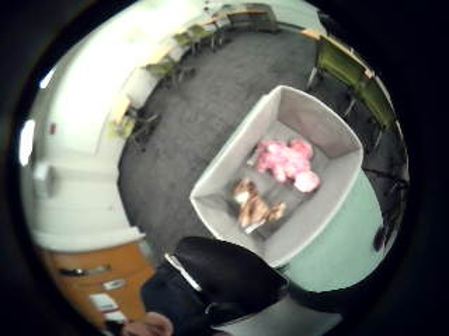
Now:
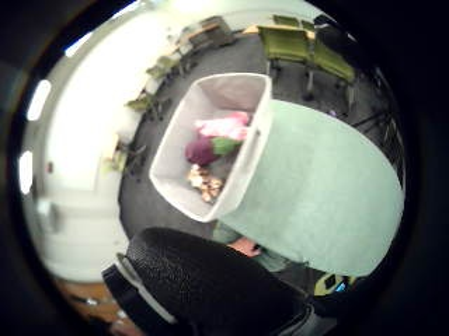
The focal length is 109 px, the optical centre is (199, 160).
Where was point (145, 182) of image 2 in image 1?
[150, 153]
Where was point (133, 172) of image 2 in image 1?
[139, 140]
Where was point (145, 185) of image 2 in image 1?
[150, 156]
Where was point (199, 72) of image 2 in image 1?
[233, 50]
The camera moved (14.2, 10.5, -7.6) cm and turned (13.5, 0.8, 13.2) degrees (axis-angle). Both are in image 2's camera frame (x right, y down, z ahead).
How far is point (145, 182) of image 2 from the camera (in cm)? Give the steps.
Same point in image 1: (150, 153)
Lens distortion: too large to triangulate
Depth by eye ≈ 175.4 cm
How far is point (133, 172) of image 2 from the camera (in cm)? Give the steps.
Same point in image 1: (139, 140)
Lens distortion: too large to triangulate
Depth by eye ≈ 197.9 cm
